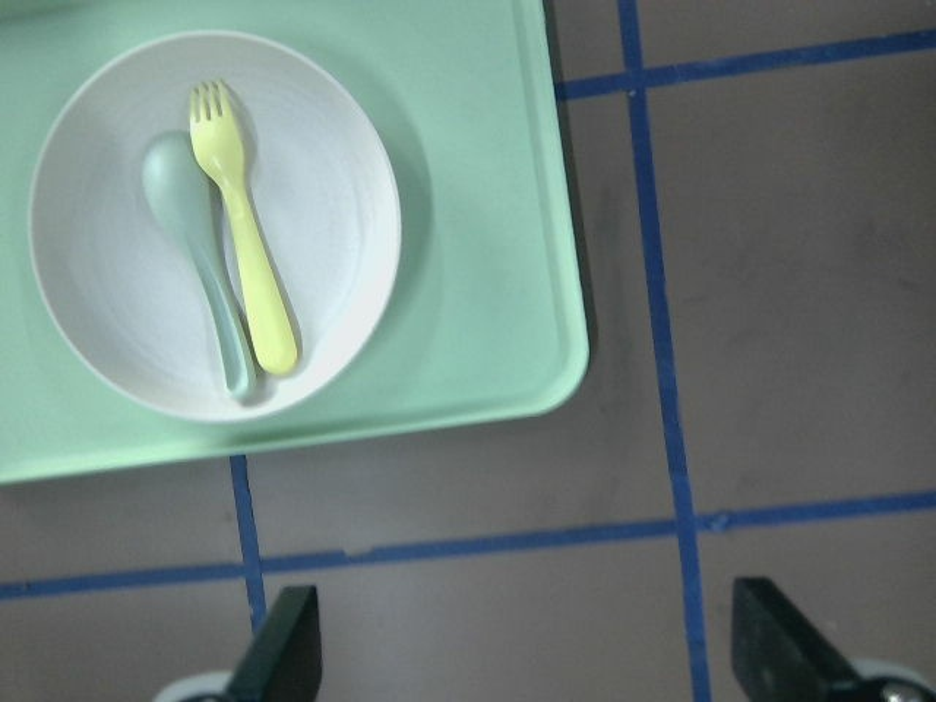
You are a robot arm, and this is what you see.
end effector to the fork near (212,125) axial (centimeters):
21.4
L/R of the fork w.r.t. gripper:
left
the plate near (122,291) left-right offset from the jaws (centimeters):
20.6 left
